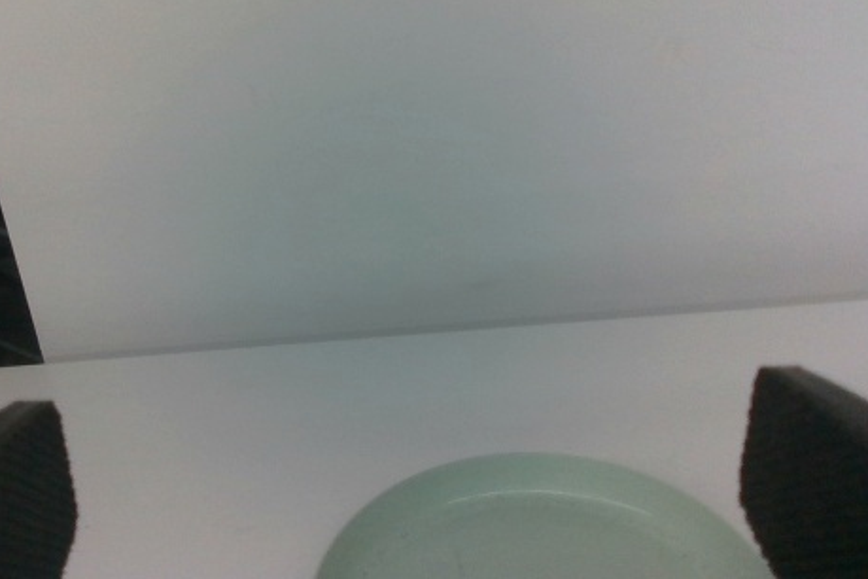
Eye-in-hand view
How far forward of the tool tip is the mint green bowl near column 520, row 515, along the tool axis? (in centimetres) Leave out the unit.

22.9

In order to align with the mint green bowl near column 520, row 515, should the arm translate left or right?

right

